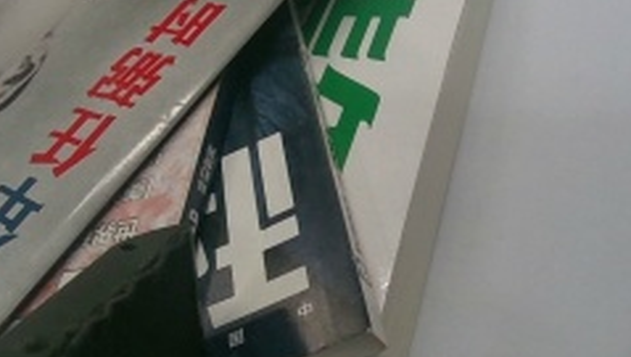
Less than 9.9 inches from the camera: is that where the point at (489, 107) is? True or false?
True
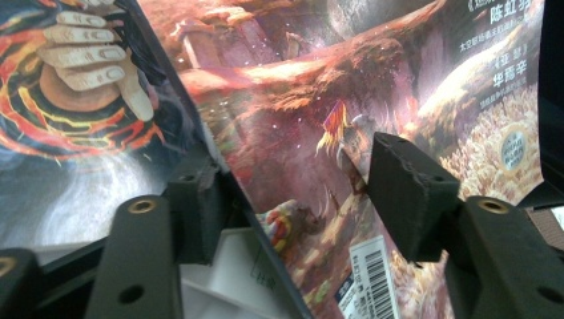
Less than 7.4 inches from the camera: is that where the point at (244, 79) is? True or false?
True
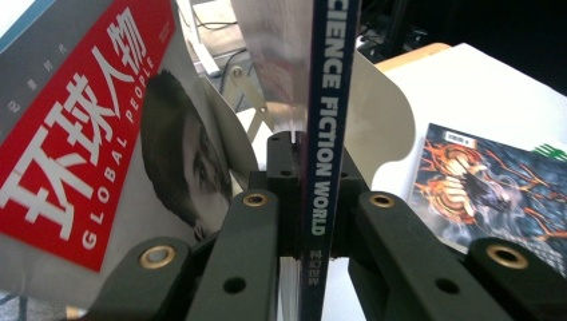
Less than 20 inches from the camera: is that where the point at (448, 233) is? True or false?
True
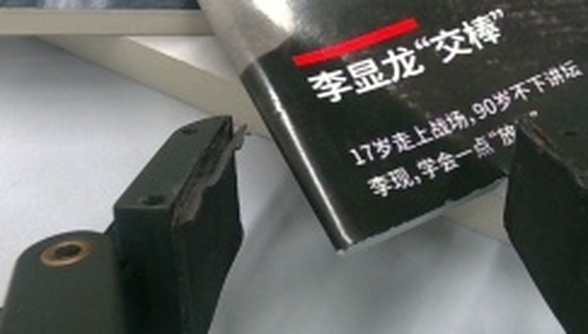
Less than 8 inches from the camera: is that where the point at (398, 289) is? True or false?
True
